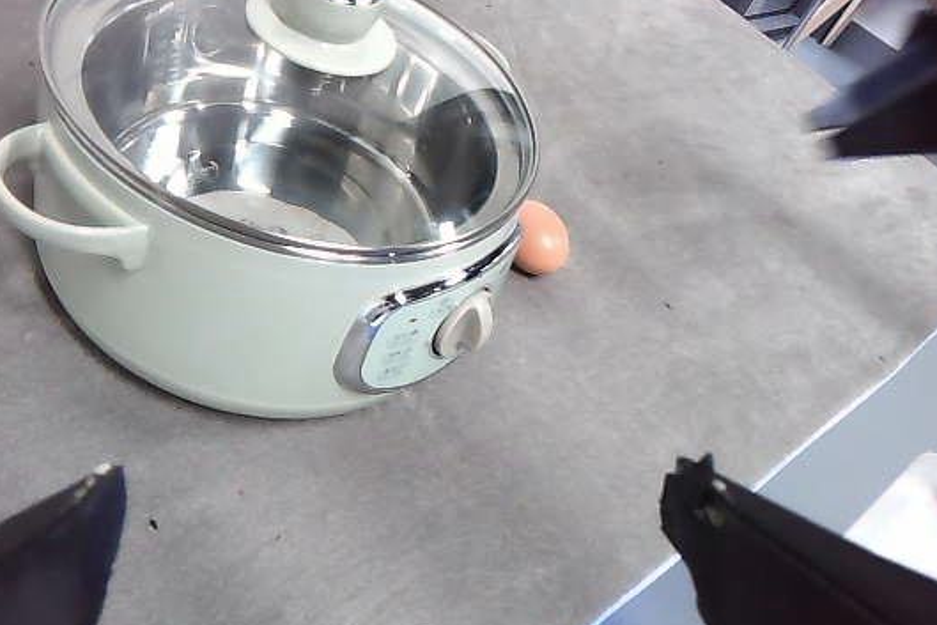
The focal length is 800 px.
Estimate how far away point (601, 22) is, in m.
0.864
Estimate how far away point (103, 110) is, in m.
0.374
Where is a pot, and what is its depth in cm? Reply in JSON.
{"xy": [245, 273], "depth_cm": 32.5}
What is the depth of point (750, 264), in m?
0.654
